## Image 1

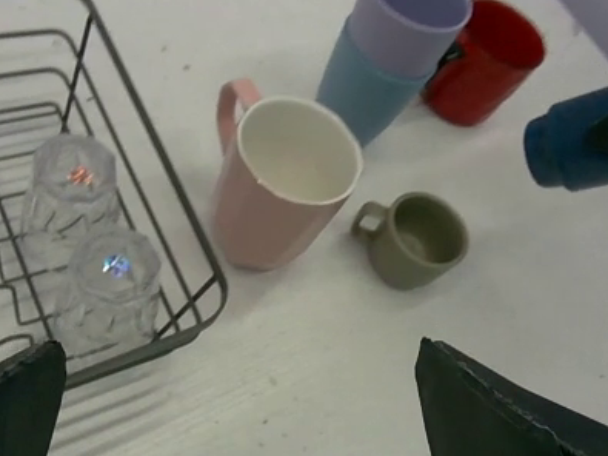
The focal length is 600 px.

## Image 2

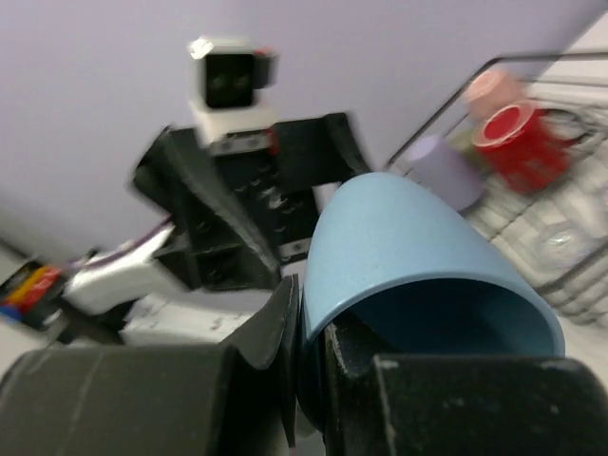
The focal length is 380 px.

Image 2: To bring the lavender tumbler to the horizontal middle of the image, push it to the left.
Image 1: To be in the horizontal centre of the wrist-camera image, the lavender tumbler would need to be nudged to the left.
